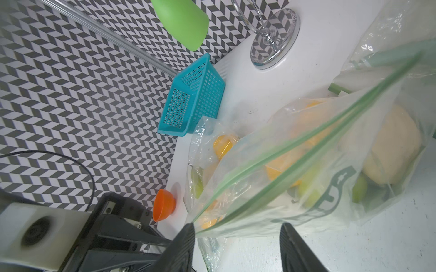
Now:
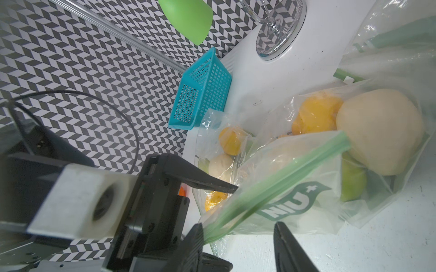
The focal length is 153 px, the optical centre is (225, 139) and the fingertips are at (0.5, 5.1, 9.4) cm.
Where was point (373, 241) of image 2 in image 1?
[371, 253]
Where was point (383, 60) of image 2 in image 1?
[377, 78]
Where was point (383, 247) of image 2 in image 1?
[380, 258]
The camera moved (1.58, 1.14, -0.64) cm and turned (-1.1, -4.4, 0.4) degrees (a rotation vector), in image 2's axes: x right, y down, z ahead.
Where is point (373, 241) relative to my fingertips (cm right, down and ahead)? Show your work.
In image 1: (371, 253)
Lens distortion: small
Corrected for the turn = (371, 253) rotated by (1.1, 4.4, -0.4) degrees = (394, 256)
Shift in x = 394 - 373 = 21 px
Pixels from centre = 394 - 225 = 169 px
Depth = (focal length * move right - pixels from centre * move ahead) / shift = (153 * 1.58 - 169 * (-0.64)) / 21 = (241.74 - (-108.16)) / 21 = 349.9 / 21 = 16.7 cm
Right of the camera ≈ 16.3 cm
Down from the camera ≈ 10.5 cm
From the fingertips = (right, down, depth) - fingertips = (16.3, 10.5, 16.7) - (0.5, 5.1, 9.4) = (15.8, 5.4, 7.3) cm
Would the fingertips close on that exact spot? no
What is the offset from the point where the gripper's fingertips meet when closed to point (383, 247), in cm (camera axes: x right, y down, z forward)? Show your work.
In image 1: (380, 258)
Lens distortion: small
Corrected for the turn = (380, 258) rotated by (1.1, 4.4, -0.4) degrees = (404, 262)
Shift in x = 404 - 383 = 21 px
Pixels from centre = 404 - 225 = 179 px
Depth = (focal length * move right - pixels from centre * move ahead) / shift = (153 * 1.58 - 179 * (-0.64)) / 21 = (241.74 - (-114.56)) / 21 = 356.3 / 21 = 17.0 cm
Right of the camera ≈ 17.7 cm
Down from the camera ≈ 11.3 cm
From the fingertips = (right, down, depth) - fingertips = (17.7, 11.3, 17.0) - (0.5, 5.1, 9.4) = (17.2, 6.2, 7.6) cm
Would the fingertips close on that exact spot? no
